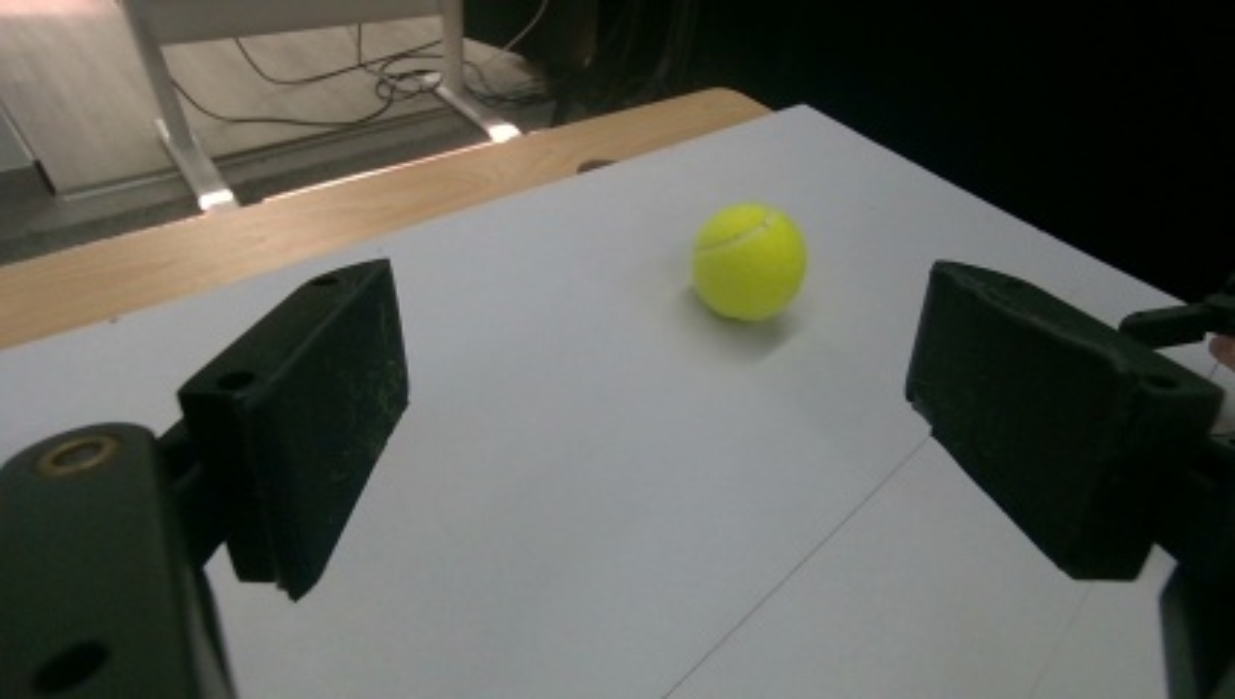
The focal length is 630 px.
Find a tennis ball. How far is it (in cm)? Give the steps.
Position in the image: (750, 263)
Opposite edges: (748, 202), (748, 321)
Apparent size = 321 − 202 = 119 px
Physical size ≈ 6.7 cm
Depth = focal length × physical size / apparent size = 630 × 6.7 / 119 = 35.5 cm
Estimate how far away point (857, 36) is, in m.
1.20
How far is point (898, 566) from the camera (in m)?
0.28
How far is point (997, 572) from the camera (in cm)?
28.1
